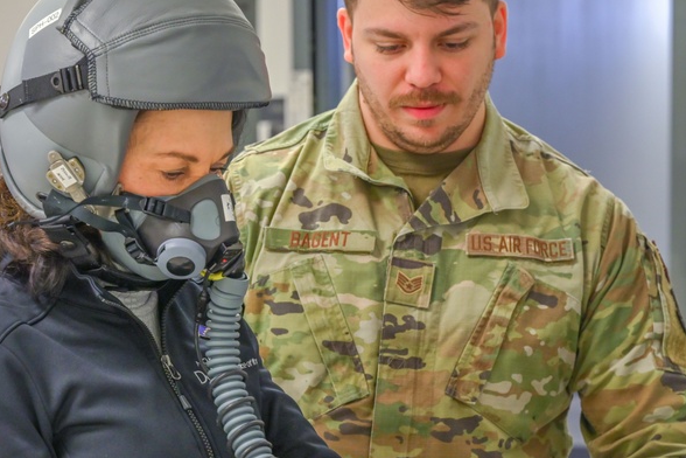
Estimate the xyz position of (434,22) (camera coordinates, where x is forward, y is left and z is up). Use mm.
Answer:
(1831, -121, 274)

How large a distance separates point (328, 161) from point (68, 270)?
0.81 m

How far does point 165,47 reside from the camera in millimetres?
1236

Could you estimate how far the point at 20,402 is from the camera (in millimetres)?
1191

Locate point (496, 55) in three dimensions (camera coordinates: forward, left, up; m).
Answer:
(1.96, -0.22, 0.25)

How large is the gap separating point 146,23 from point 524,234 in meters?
0.88

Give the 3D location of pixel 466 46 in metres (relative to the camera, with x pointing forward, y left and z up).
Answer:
(1.86, -0.17, 0.25)

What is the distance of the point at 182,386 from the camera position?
1349mm

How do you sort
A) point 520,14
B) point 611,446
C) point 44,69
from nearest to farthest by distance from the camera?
1. point 44,69
2. point 611,446
3. point 520,14

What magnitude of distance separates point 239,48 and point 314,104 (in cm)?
344

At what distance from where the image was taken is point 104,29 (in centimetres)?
124

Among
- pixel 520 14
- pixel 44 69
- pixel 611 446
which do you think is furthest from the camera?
pixel 520 14

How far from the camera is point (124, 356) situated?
4.26ft

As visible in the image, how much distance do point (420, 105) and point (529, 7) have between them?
3.20 meters

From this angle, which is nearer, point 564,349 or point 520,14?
point 564,349

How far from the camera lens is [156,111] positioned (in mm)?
1259

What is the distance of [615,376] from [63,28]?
98 cm

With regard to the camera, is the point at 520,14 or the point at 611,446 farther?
the point at 520,14

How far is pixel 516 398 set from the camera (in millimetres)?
1919

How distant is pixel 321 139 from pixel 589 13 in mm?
3083

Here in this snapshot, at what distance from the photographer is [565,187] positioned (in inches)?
79.8

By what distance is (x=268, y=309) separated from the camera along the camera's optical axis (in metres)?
2.01
